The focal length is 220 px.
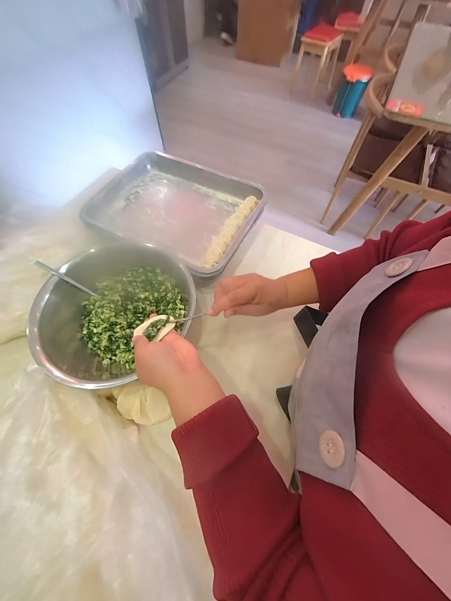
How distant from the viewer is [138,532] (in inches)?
10.13

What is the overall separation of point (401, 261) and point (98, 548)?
433 millimetres

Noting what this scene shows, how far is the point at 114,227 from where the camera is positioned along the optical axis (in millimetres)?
546

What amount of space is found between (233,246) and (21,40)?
1776 millimetres

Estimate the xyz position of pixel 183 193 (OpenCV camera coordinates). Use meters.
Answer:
(-0.112, -0.289, 0.604)

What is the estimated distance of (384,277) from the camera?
0.230m

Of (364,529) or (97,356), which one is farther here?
(97,356)

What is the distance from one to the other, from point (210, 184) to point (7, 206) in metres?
1.549

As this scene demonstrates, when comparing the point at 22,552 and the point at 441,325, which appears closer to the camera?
the point at 441,325

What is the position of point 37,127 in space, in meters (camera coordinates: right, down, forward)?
(-1.191, -1.096, 1.421)

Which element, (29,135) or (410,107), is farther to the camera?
(29,135)

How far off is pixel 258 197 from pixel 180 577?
2.100ft

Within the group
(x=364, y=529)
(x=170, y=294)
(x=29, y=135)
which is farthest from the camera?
(x=29, y=135)

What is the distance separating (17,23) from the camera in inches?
43.90

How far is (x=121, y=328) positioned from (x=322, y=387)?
341 millimetres

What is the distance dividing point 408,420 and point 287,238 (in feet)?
1.643

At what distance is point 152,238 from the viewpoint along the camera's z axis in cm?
53.9

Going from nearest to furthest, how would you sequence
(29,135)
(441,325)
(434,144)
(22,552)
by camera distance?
(441,325), (22,552), (434,144), (29,135)

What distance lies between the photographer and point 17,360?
451 mm

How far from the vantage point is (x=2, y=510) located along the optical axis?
0.256m

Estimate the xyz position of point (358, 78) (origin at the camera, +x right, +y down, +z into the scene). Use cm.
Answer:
(110.2, -184.4, 185.9)

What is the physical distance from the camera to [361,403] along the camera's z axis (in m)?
0.169

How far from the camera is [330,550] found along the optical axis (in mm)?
151
